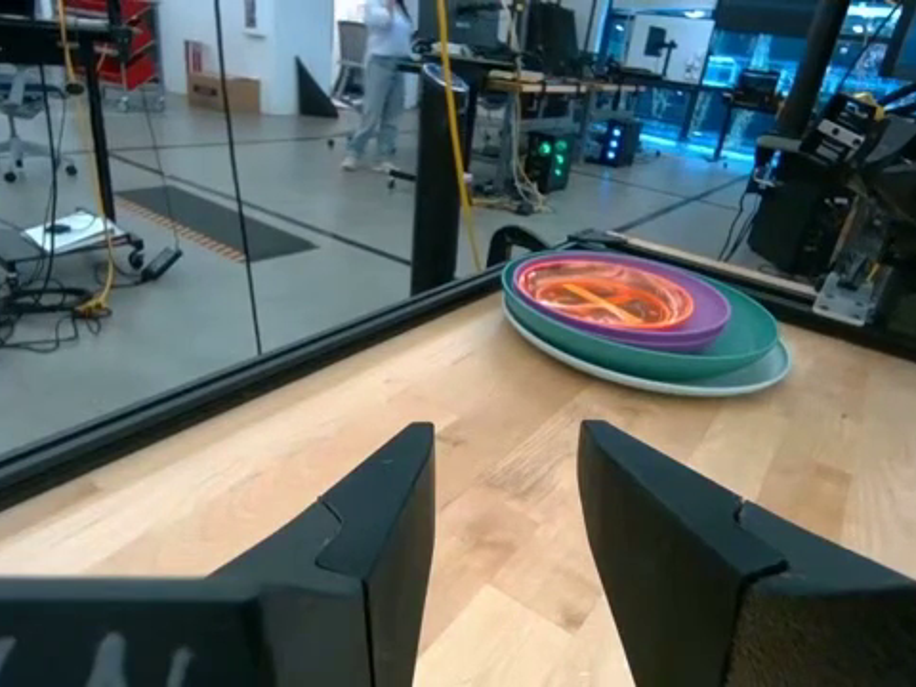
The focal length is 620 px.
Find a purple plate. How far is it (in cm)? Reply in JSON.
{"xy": [697, 333], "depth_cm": 49.8}
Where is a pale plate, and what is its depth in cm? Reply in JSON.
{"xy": [760, 374], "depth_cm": 50.9}
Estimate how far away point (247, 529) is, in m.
0.319
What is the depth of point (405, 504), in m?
0.074
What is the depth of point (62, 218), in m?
2.932
